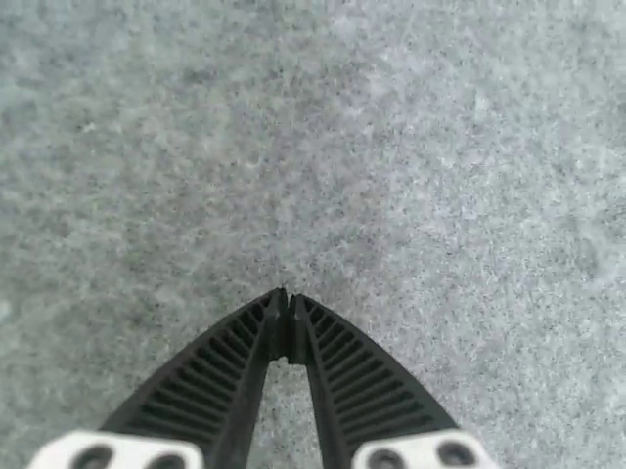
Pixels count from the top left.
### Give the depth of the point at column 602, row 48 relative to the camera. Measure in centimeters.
19.0cm

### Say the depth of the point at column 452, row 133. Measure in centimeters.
16.6cm

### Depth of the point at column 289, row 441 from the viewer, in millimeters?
139mm

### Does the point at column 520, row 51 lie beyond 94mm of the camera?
yep

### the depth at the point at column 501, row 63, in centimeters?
17.4cm

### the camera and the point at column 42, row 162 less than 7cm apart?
nope

